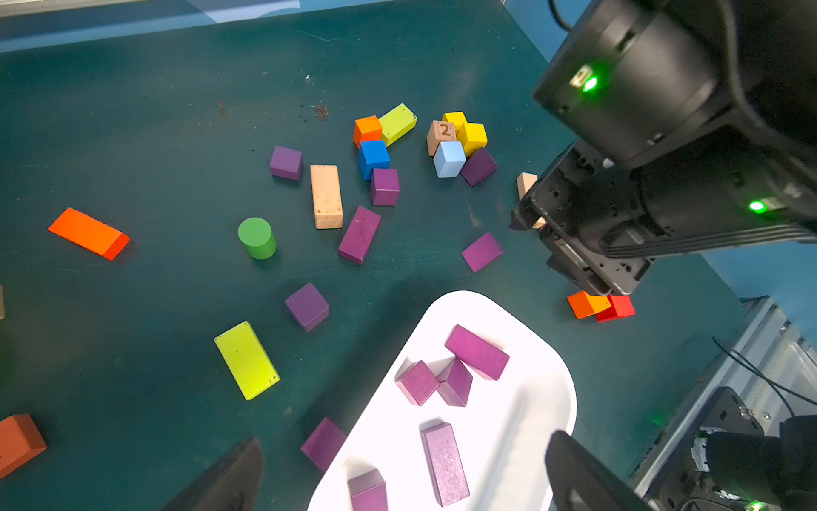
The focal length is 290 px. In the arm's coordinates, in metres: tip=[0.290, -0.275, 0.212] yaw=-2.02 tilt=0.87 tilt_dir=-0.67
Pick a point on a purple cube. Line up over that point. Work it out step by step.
Purple cube: at (307, 305)
Spot straight below the gripper: (351, 411)
Error right in the image ≈ -0.048 m
Error up in the image ≈ 0.085 m
Image right, in the arm's axes = (cos(yaw), sin(yaw)) = (cos(-2.02), sin(-2.02)) = (-0.434, -0.901)
Image up, in the arm's axes = (-sin(yaw), cos(yaw)) = (0.901, -0.434)
Move = error right × image right + error up × image up = -0.048 × (-0.434, -0.901) + 0.085 × (0.901, -0.434) = (0.097, 0.006) m
New position = tip + move = (0.290, -0.275) + (0.097, 0.006) = (0.387, -0.269) m
Length of the move = √(0.097² + 0.006²) = 0.097 m
Lined up before the move (within 0.02 m)? 0.097 ≥ 0.02, so no
